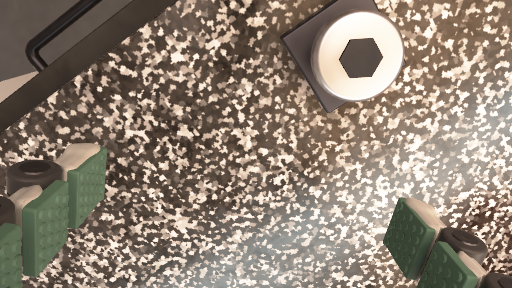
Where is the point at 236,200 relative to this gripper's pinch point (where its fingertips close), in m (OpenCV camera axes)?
(-0.016, 0.030, 0.185)

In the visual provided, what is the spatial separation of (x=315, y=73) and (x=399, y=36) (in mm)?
57

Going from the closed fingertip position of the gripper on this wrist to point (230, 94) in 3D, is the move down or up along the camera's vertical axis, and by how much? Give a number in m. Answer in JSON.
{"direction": "up", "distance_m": 0.062}

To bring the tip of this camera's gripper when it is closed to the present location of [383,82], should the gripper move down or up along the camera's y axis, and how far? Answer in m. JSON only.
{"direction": "up", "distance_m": 0.062}

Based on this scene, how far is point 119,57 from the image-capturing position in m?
0.287

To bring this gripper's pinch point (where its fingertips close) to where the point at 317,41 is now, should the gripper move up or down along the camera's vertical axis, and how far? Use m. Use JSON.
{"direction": "up", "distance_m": 0.087}

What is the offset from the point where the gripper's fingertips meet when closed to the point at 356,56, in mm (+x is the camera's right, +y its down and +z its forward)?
(65, -77, 84)

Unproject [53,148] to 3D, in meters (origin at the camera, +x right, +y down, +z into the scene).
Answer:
(-0.173, 0.004, 0.312)

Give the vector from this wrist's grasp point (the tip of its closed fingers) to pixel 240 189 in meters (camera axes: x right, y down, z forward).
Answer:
(-0.013, 0.020, 0.181)

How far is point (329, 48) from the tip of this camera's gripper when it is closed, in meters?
0.128

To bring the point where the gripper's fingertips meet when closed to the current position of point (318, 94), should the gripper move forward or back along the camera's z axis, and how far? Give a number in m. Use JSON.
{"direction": "forward", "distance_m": 0.135}

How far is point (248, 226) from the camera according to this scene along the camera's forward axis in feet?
1.124

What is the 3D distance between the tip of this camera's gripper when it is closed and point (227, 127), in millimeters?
166

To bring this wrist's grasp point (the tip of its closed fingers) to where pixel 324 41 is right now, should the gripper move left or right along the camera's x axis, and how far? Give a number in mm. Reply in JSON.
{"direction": "right", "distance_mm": 45}

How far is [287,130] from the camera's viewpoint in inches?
12.25

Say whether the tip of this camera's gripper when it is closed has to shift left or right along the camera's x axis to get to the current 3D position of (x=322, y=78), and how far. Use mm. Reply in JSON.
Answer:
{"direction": "right", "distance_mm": 45}

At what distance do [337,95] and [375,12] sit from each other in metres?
0.056

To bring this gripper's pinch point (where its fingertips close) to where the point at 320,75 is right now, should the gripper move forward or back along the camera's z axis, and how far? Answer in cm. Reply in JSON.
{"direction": "forward", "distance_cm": 9.2}

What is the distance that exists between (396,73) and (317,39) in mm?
57

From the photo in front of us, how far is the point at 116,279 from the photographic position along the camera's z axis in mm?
360
